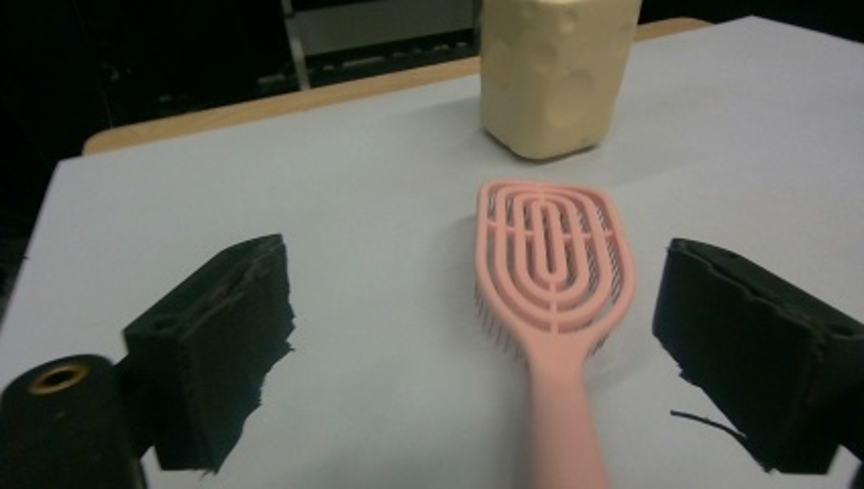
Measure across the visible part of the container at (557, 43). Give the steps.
Real size: about 9.6 cm
Opposite edges: (481, 79), (620, 79)
Apparent size = 620 - 481 = 139 px
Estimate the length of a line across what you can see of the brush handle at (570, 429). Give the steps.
Real size: about 2.1 cm
Opposite edges: (532, 429), (593, 429)
Apparent size = 593 - 532 = 61 px
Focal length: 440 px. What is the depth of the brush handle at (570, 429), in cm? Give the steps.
Distance from the camera = focal length * real size / apparent size = 440 * 2.1 / 61 = 15.1 cm
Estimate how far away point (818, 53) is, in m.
0.474
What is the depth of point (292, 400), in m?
0.194
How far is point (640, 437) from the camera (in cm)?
17.7
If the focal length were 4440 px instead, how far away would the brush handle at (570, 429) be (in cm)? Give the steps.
Distance from the camera = focal length * real size / apparent size = 4440 * 2.1 / 61 = 152.9 cm
